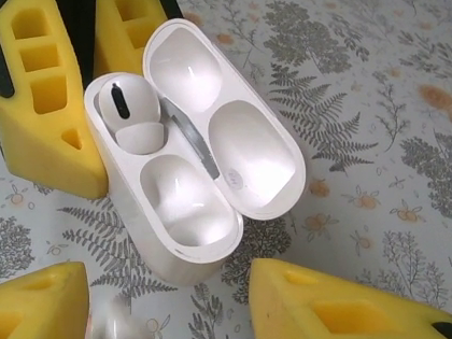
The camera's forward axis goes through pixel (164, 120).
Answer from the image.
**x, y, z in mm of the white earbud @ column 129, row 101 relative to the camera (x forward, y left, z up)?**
(105, 9, 5)

